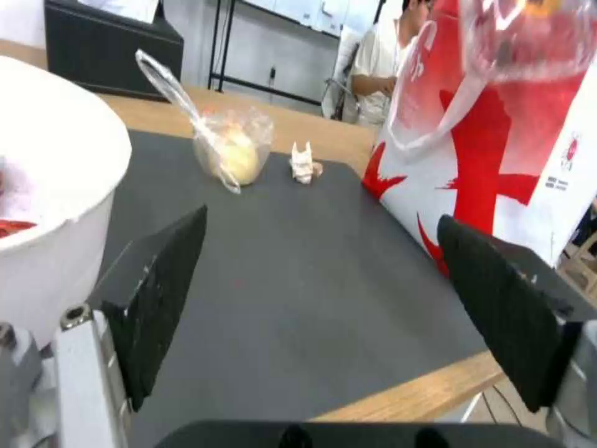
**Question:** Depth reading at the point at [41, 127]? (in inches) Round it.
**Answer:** Estimated at 10 inches.

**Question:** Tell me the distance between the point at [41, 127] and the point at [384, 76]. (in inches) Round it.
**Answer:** Approximately 80 inches.

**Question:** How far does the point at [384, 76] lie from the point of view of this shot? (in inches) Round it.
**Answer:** Depth: 79 inches.

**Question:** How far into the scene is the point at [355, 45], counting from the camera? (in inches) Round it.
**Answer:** Close to 86 inches.

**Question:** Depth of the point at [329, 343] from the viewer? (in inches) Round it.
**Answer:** Around 12 inches.

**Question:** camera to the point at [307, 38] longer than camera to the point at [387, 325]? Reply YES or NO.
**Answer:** YES

